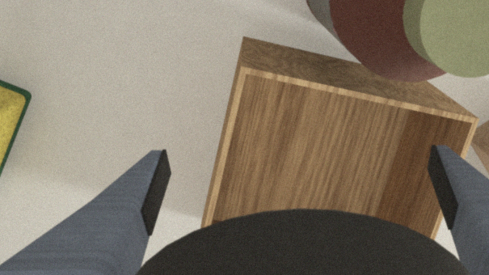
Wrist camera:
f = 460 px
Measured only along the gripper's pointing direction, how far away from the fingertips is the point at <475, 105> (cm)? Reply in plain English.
Looking down the gripper's axis, the fingertips are behind the point at <475, 105> by 11cm.
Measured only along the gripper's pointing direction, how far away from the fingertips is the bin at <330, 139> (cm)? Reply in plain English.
Looking down the gripper's axis, the fingertips are behind the bin at <330, 139> by 9cm.
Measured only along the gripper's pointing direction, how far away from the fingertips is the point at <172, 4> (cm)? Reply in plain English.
Looking down the gripper's axis, the fingertips are behind the point at <172, 4> by 11cm.
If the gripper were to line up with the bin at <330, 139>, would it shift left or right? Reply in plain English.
Horizontally, the bin at <330, 139> is offset from the gripper to the right.
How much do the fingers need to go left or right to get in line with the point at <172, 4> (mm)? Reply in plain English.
To line the gripper up with the point at <172, 4>, it needs to move 65mm left.
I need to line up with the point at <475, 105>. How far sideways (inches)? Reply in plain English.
To line the gripper up with the point at <475, 105>, it needs to move 4in right.
